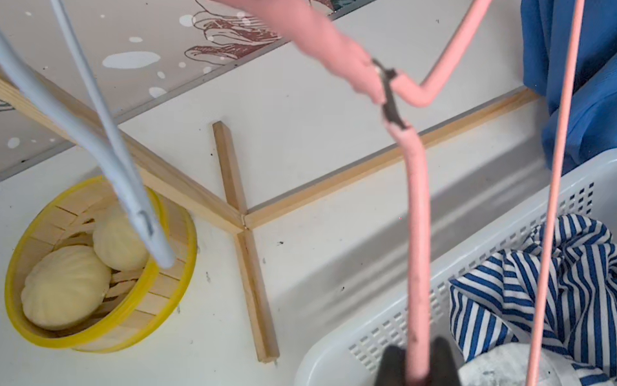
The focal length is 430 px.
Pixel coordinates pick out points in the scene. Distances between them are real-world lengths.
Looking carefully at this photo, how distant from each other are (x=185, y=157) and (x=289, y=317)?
0.244 metres

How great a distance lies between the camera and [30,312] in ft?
1.690

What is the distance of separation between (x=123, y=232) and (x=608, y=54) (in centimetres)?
49.0

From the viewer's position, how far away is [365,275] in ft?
1.558

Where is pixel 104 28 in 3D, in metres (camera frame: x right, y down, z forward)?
(-0.249, -0.199, 0.593)

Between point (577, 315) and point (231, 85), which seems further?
point (231, 85)

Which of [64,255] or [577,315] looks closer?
[577,315]

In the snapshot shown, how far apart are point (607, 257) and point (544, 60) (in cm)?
20.5

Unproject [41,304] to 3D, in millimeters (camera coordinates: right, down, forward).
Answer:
(-247, 92, 510)

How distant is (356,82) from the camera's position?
0.268ft

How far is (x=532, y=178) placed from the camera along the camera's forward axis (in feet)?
1.469

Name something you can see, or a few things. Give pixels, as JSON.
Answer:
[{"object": "bare pink wire hanger", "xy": [417, 241]}]

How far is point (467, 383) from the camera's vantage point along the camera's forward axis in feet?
1.059

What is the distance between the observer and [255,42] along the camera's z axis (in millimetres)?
664

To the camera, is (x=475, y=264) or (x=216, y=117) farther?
(x=216, y=117)

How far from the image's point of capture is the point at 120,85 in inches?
26.12

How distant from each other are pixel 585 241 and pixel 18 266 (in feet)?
1.825

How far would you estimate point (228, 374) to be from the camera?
48.9cm
